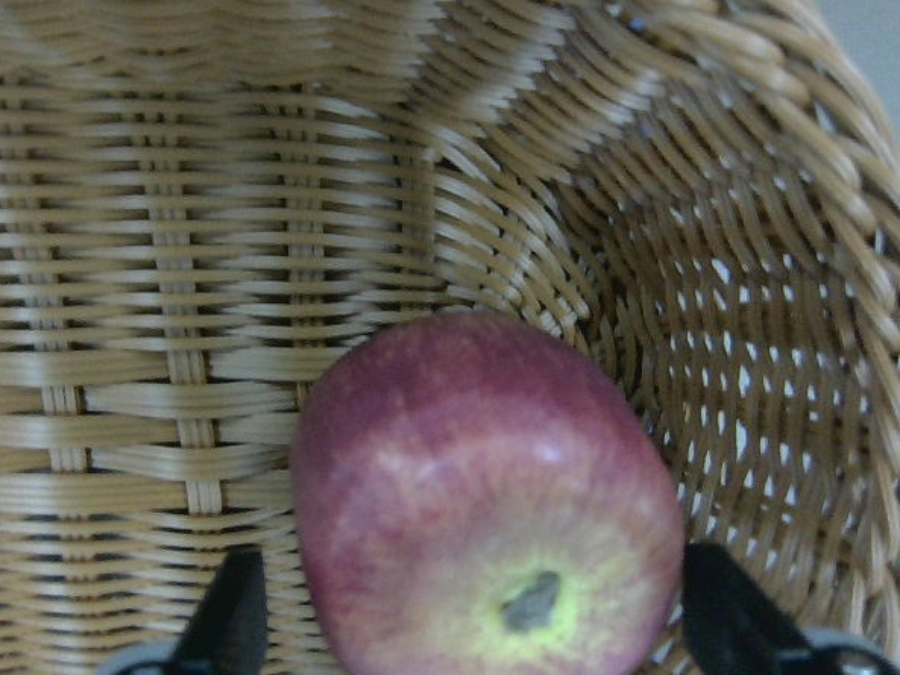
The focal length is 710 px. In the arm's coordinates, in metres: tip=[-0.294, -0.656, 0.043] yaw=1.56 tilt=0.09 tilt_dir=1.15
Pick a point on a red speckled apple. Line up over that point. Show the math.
Red speckled apple: pixel (490, 514)
Where the gripper would land: (469, 564)
Offset right in the image ~ -0.001 m
Offset up in the image ~ 0.029 m
Image right, in the arm's axes = (cos(yaw), sin(yaw)) = (cos(1.56), sin(1.56)) = (0.011, 1.000)
Image up, in the arm's axes = (-sin(yaw), cos(yaw)) = (-1.000, 0.011)
Move = offset right * image right + offset up * image up = -0.001 * (0.011, 1.000) + 0.029 * (-1.000, 0.011) = (-0.029, -0.001) m
New position = tip + move = (-0.294, -0.656) + (-0.029, -0.001) = (-0.323, -0.657) m
Length of the move = sqrt((-0.029)**2 + (-0.001)**2) = 0.029 m
Already lined up (within 0.02 m)? 0.029 >= 0.02, so no
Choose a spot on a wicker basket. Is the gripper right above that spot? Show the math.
Wicker basket: pixel (217, 163)
Where the gripper would land: (469, 564)
Offset right in the image ~ -0.056 m
Offset up in the image ~ 0.091 m
Image right, in the arm's axes = (cos(yaw), sin(yaw)) = (cos(1.56), sin(1.56)) = (0.011, 1.000)
Image up, in the arm's axes = (-sin(yaw), cos(yaw)) = (-1.000, 0.011)
Move = offset right * image right + offset up * image up = -0.056 * (0.011, 1.000) + 0.091 * (-1.000, 0.011) = (-0.092, -0.055) m
New position = tip + move = (-0.294, -0.656) + (-0.092, -0.055) = (-0.386, -0.711) m
Length of the move = sqrt((-0.092)**2 + (-0.055)**2) = 0.107 m
Lined up (within 0.02 m)? 0.107 >= 0.02, so no
